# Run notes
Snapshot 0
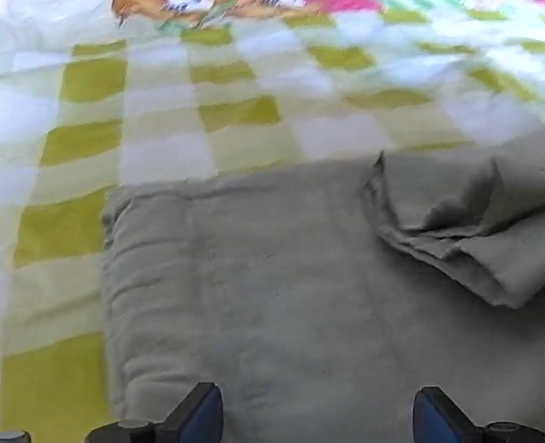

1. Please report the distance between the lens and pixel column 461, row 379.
Estimated at 6.1 in.
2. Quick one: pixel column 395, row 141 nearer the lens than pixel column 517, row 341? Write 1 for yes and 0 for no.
0
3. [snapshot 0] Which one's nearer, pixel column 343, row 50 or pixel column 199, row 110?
The closer one is pixel column 199, row 110.
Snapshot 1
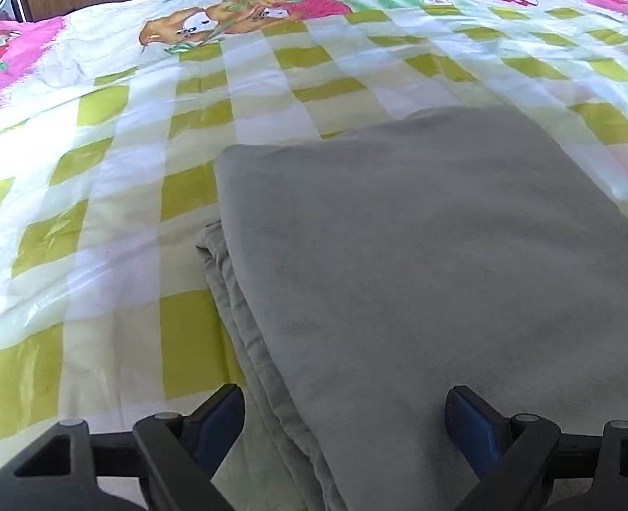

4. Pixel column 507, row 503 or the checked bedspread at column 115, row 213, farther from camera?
The checked bedspread at column 115, row 213, I'd say.
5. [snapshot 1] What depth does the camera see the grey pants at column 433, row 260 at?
It's about 6.8 in away.
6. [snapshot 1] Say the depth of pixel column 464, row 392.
5.0 in from the camera.
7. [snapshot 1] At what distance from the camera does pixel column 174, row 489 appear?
Around 2.6 in.
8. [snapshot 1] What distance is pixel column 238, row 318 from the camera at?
Around 7.2 in.
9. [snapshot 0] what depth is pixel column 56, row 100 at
Depth: 17.5 in.
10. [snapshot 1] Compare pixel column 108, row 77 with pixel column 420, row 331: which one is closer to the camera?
The nearer one is pixel column 420, row 331.
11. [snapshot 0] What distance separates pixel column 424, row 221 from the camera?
Approximately 7.3 in.
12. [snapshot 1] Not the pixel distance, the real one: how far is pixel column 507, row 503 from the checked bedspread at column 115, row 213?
Best guess: 10.4 in.
